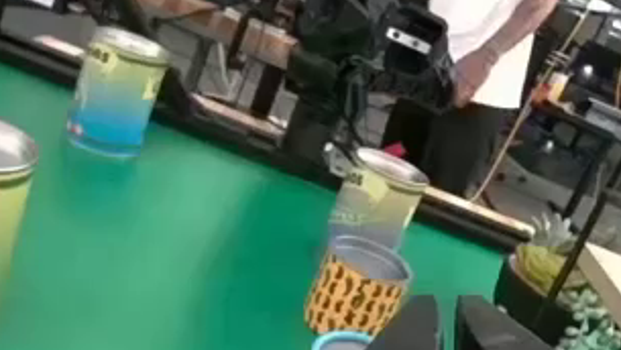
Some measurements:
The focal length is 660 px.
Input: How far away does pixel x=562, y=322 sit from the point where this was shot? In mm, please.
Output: It's 525 mm away.
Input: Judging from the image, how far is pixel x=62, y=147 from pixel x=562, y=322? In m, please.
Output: About 0.449 m, straight-line.
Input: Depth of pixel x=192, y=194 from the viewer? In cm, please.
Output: Depth: 60.5 cm.
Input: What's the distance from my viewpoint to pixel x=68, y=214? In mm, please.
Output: That's 488 mm.
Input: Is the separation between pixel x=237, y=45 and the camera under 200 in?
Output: Yes
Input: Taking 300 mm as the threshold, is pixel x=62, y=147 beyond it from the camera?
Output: Yes
